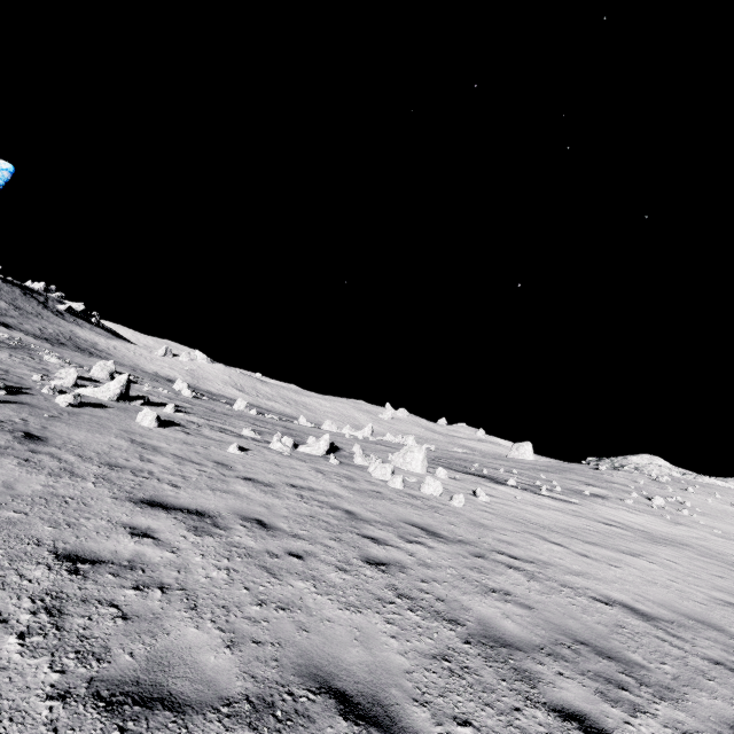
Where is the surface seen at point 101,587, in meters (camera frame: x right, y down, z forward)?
(-2.78, 2.31, 3.84)

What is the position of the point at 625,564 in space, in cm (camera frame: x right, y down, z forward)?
(705, 539, 1001)

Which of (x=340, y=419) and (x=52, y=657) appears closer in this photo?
(x=52, y=657)

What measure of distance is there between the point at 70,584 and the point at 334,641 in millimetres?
2791

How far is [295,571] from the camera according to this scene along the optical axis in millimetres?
5246

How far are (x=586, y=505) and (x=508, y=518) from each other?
349 inches

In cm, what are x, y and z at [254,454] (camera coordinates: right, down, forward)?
(-386, 300, 1254)

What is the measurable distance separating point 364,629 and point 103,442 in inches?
333

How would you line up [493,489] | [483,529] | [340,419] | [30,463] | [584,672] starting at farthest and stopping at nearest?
1. [340,419]
2. [493,489]
3. [483,529]
4. [30,463]
5. [584,672]

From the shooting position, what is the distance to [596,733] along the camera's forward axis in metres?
3.63

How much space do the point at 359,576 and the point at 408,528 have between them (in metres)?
3.22

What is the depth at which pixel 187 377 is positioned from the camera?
6669 cm

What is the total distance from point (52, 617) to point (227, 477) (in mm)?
5866

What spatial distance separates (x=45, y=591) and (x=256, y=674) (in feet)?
7.33

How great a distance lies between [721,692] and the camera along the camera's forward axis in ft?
16.3

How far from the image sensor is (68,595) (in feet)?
11.8

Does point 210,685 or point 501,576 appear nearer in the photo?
point 210,685

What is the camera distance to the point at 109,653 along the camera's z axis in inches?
120

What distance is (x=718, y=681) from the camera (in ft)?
17.1

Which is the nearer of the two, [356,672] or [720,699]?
[356,672]

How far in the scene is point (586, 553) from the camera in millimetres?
10141

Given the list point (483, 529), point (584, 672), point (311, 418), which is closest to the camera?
point (584, 672)

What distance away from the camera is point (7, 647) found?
2848 mm
